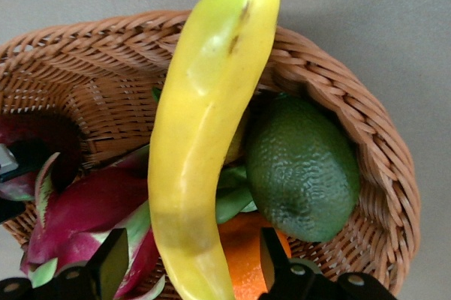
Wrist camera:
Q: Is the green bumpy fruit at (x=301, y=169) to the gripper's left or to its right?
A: Right.
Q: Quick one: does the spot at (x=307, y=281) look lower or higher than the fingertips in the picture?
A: Lower.
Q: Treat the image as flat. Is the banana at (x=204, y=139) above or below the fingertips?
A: Above.
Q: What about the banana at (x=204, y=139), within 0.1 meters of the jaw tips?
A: Yes.
